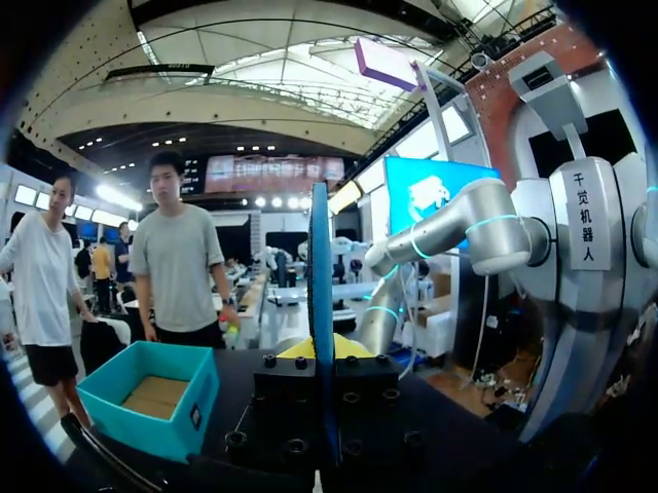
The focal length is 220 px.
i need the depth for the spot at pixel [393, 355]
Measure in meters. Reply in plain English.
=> The camera is separated from the spot at pixel [393, 355] by 1.910 m.
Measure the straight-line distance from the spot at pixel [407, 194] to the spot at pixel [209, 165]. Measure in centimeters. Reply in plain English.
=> distance from the spot at pixel [407, 194] to the spot at pixel [209, 165] is roughly 658.9 cm
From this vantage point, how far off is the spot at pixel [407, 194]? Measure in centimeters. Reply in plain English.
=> Relative to the camera, the spot at pixel [407, 194] sits at a depth of 133.7 cm.
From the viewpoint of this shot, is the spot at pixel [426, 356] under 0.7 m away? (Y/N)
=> N
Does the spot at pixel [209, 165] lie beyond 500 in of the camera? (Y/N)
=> N
